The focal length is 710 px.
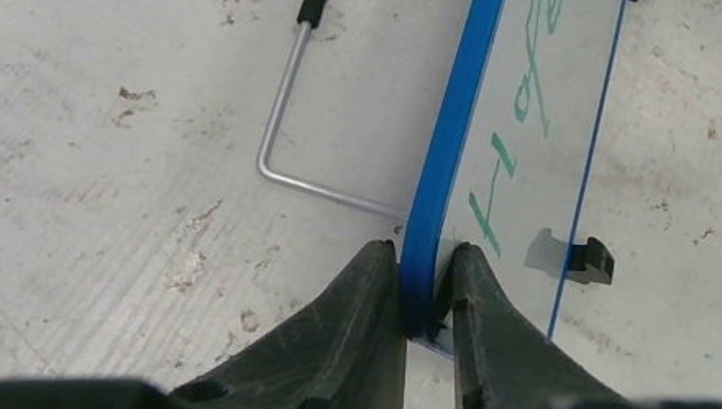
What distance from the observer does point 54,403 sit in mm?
37

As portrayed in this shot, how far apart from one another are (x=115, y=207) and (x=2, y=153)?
0.160 feet

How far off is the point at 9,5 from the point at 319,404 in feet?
0.991

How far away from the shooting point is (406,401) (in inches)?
12.50

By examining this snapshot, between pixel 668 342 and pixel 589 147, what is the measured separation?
10.6 cm

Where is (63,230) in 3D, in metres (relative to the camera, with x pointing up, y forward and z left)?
(-0.010, 0.303, 0.119)

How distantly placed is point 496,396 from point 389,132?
10.54 inches

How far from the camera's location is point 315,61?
1.098 ft

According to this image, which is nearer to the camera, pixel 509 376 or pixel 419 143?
pixel 509 376

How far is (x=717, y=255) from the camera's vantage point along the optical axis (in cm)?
35.4

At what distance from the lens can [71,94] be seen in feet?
1.028

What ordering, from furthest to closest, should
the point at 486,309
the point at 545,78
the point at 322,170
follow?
the point at 322,170 > the point at 545,78 > the point at 486,309

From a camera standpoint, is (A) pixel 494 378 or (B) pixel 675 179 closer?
(A) pixel 494 378

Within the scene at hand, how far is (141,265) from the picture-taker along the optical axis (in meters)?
0.306

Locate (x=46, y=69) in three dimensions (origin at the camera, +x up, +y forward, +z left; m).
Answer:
(0.057, 0.314, 0.131)

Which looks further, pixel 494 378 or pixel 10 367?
pixel 10 367

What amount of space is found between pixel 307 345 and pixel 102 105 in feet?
0.826

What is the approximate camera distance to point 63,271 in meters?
0.300

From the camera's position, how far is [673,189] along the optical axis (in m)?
0.357

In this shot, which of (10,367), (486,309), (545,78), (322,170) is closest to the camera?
(486,309)

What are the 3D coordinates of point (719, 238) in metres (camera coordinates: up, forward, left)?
(-0.019, 0.356, -0.190)

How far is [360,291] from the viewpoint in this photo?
0.374 ft

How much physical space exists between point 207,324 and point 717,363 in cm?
24.9
